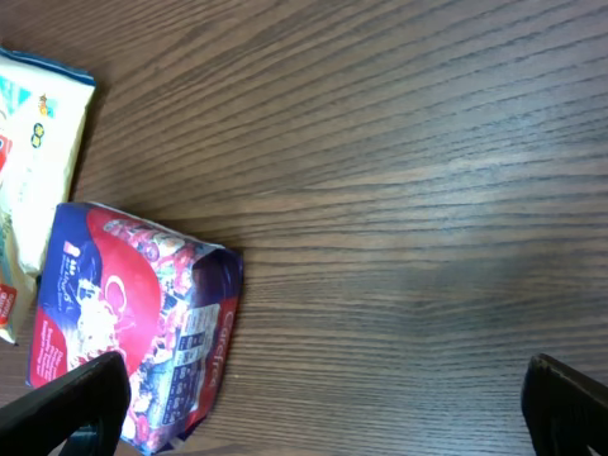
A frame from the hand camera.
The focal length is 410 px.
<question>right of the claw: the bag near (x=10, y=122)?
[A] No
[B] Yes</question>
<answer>[A] No</answer>
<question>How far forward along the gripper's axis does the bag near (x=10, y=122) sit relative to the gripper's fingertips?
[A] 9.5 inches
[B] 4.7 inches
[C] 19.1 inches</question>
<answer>[A] 9.5 inches</answer>
